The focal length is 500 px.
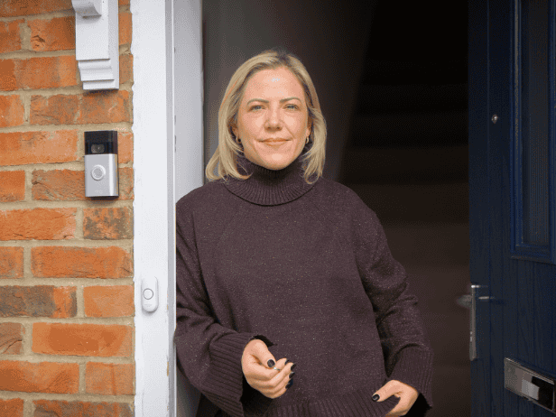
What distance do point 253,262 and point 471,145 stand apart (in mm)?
952

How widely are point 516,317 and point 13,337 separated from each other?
4.38 ft

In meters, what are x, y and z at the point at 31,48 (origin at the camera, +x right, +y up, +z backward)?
(-0.58, 0.38, -1.19)

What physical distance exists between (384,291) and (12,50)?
3.59ft

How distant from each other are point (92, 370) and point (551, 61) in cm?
136

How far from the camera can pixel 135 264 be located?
3.81ft

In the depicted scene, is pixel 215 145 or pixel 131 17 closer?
pixel 131 17

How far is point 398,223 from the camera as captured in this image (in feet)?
11.9

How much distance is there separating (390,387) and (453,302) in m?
2.24

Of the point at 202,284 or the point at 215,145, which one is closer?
the point at 202,284

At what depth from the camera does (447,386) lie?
2.95 m

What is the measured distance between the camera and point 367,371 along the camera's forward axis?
123 centimetres

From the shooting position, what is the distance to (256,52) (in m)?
2.28

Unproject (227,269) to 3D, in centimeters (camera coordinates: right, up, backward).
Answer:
(-12, -15, -120)

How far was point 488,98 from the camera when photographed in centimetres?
159

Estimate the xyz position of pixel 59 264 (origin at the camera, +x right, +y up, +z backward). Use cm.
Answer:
(-51, -13, -118)

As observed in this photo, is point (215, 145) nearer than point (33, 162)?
No

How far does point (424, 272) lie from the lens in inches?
134

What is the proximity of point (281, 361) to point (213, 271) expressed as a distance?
0.93 ft

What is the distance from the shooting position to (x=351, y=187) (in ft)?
12.8

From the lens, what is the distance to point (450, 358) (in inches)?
120
